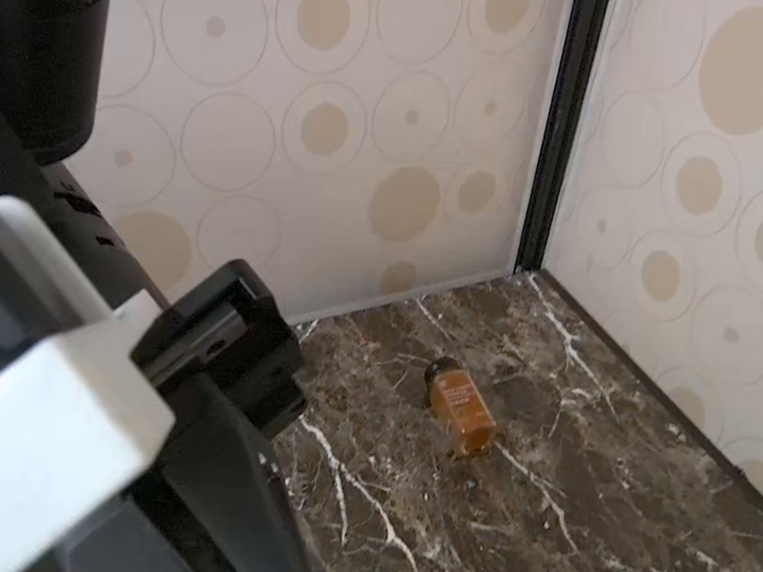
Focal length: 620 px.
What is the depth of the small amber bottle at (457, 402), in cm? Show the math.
True span ≈ 11.1 cm
Opposite edges: (439, 358), (479, 453)
Span in the image = √((479 - 439)² + (453 - 358)²) = 103 px
Distance = focal length · true span / span in the image = 620 · 11.1 / 103 = 66.8 cm
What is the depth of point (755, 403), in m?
0.673
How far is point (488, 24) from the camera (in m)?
0.727
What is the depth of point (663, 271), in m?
0.753
